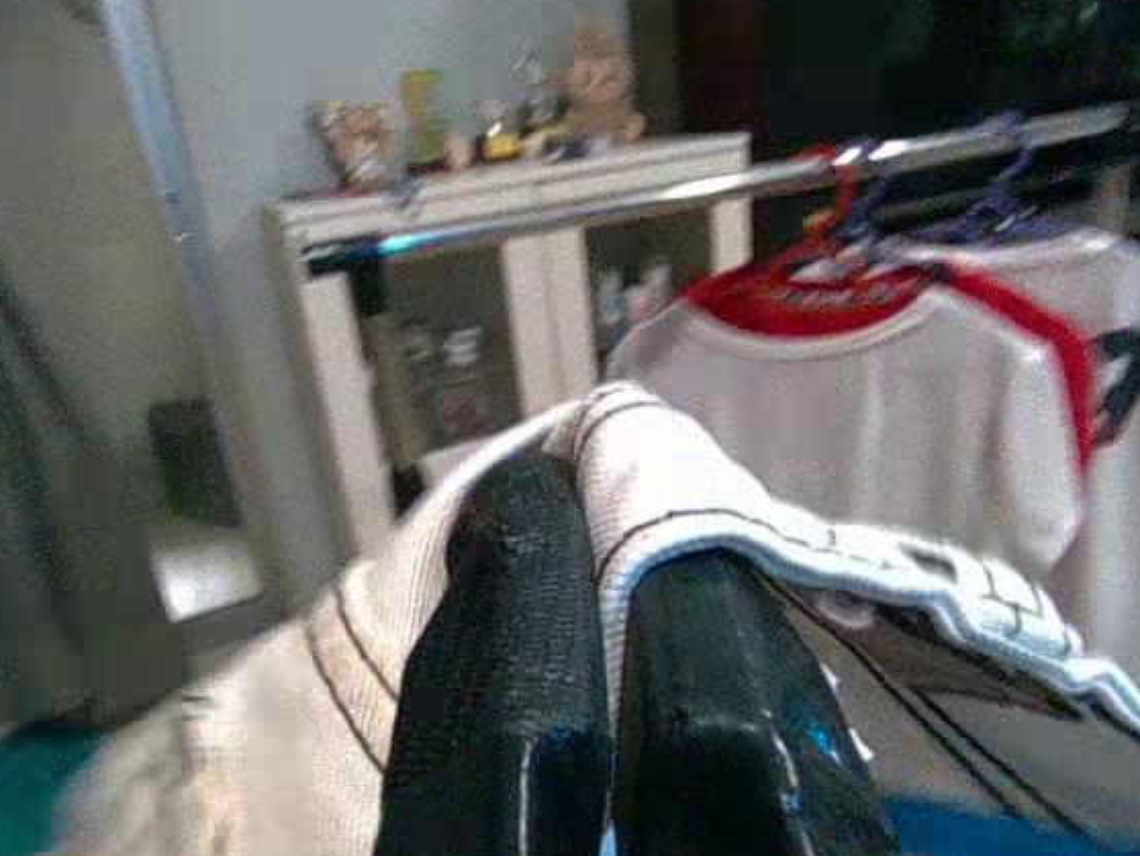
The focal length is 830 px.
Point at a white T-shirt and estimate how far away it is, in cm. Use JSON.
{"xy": [924, 421], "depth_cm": 66.6}
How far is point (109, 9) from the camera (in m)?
1.020
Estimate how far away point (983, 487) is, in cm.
65.2
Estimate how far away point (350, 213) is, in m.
1.006
